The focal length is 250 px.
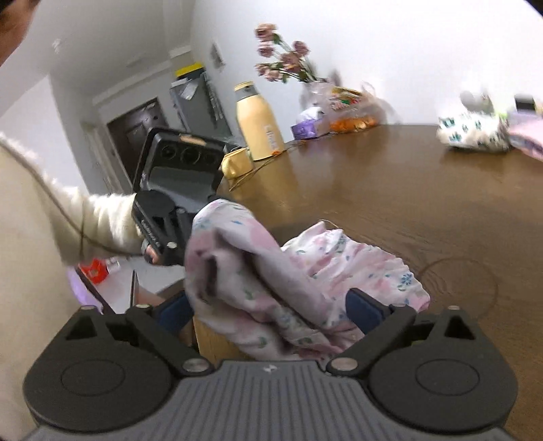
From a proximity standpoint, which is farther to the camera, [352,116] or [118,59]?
[118,59]

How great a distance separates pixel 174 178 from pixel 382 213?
0.844ft

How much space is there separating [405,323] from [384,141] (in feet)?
2.195

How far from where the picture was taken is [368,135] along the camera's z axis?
743mm

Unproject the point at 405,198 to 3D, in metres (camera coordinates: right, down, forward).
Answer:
(0.187, -0.046, 0.321)

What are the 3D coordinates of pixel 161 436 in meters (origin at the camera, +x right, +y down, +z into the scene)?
(-0.021, 0.038, 0.032)

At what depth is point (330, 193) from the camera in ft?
1.402

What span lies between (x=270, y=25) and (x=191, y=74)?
9.416 feet

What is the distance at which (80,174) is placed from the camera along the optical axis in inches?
89.92

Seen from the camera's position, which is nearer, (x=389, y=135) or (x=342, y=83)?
(x=389, y=135)

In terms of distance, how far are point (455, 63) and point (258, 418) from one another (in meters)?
0.824

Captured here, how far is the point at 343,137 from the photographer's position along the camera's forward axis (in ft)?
2.736

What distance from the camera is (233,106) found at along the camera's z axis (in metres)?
2.586

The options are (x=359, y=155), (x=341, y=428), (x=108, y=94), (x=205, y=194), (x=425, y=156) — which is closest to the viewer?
(x=341, y=428)

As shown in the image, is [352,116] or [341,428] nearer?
[341,428]

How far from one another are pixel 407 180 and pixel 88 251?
1.798ft

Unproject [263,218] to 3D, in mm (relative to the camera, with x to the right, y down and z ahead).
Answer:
(-15, -23, 443)

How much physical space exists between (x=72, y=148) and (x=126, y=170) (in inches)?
62.34

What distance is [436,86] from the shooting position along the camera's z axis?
1.834 ft

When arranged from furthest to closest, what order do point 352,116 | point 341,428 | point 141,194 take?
point 352,116 → point 141,194 → point 341,428

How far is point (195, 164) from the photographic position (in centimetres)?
26.6

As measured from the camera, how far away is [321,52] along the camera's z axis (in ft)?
3.069

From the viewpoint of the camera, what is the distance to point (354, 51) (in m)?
0.775
